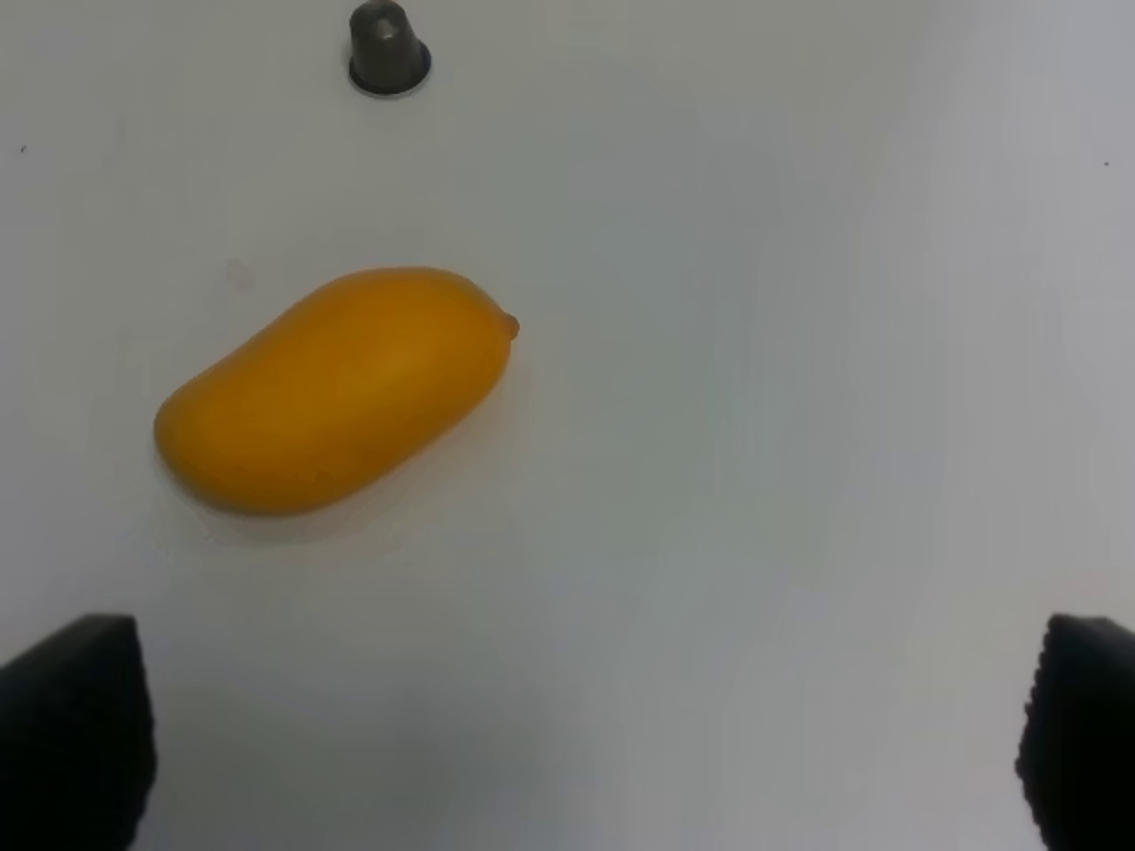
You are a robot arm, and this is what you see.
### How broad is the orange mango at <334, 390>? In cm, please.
around 6.3 centimeters

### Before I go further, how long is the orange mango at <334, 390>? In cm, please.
around 11.7 centimeters

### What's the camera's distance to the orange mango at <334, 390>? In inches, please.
around 13.4 inches

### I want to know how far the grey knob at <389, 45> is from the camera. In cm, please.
around 44.2 centimeters

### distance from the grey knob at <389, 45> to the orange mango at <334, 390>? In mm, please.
around 178 millimeters

